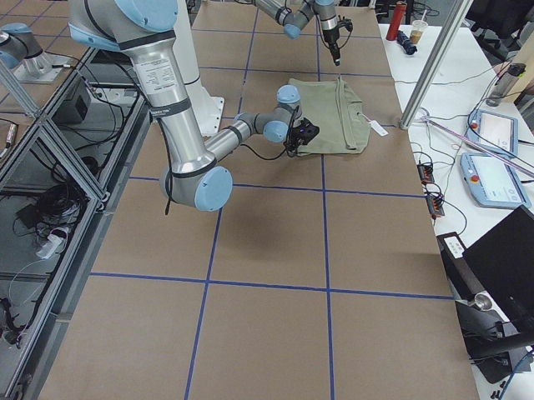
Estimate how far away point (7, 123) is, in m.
1.479
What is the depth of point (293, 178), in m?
1.270
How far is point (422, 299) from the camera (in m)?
0.985
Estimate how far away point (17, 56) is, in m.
1.526
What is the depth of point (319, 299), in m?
0.988
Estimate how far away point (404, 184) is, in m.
1.253
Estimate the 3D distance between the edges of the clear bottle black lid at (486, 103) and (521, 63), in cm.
22.8
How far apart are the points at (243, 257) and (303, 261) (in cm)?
20.8
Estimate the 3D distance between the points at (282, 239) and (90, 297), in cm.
65.7
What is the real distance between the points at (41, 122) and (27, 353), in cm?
117.1
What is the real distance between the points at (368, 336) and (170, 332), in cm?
59.5
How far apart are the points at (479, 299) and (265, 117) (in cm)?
96.9
